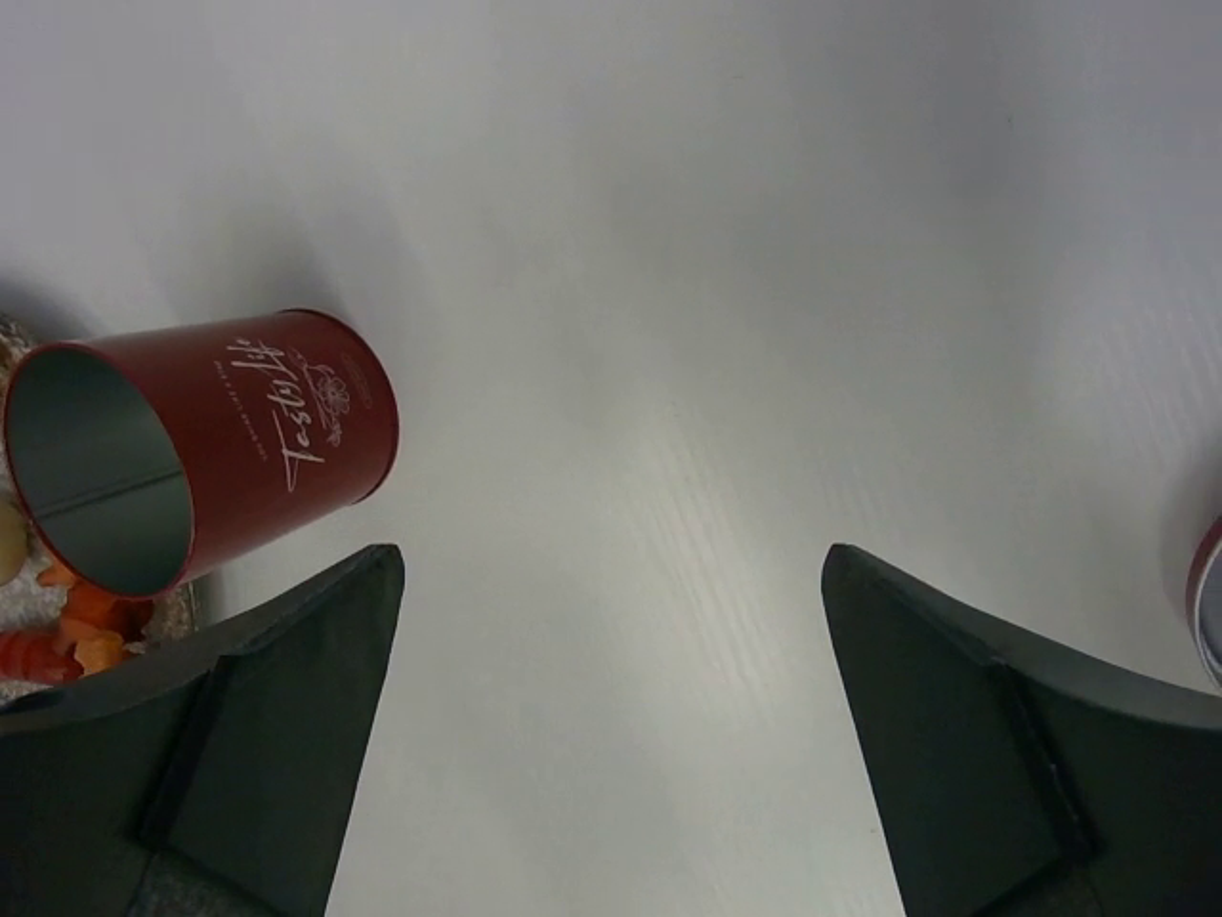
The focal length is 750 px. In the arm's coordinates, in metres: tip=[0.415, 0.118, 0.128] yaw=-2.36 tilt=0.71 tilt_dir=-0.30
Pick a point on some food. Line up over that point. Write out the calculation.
Food: pixel (14, 539)
Going straight down, the gripper lands at: (743, 442)
Offset right in the image ≈ -0.377 m
Offset up in the image ≈ -0.075 m
Image right, in the arm's axes = (cos(yaw), sin(yaw)) = (cos(-2.36), sin(-2.36)) = (-0.710, -0.704)
Image up, in the arm's axes = (-sin(yaw), cos(yaw)) = (0.704, -0.710)
Move = offset right * image right + offset up * image up = -0.377 * (-0.710, -0.704) + (-0.075) * (0.704, -0.710) = (0.215, 0.319) m
New position = tip + move = (0.415, 0.118) + (0.215, 0.319) = (0.630, 0.437) m
Distance to move = sqrt(0.215^2 + 0.319^2) = 0.385 m
Lined up already (within 0.02 m)? 0.385 >= 0.02, so no
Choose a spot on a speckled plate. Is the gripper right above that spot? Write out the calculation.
Speckled plate: pixel (27, 602)
Going straight down, the gripper lands at: (743, 442)
Offset right in the image ≈ -0.407 m
Offset up in the image ≈ -0.122 m
Image right, in the arm's axes = (cos(yaw), sin(yaw)) = (cos(-2.36), sin(-2.36)) = (-0.710, -0.704)
Image up, in the arm's axes = (-sin(yaw), cos(yaw)) = (0.704, -0.710)
Move = offset right * image right + offset up * image up = -0.407 * (-0.710, -0.704) + (-0.122) * (0.704, -0.710) = (0.203, 0.373) m
New position = tip + move = (0.415, 0.118) + (0.203, 0.373) = (0.618, 0.491) m
Distance to move = sqrt(0.203^2 + 0.373^2) = 0.425 m
Lined up (within 0.02 m)? 0.425 >= 0.02, so no
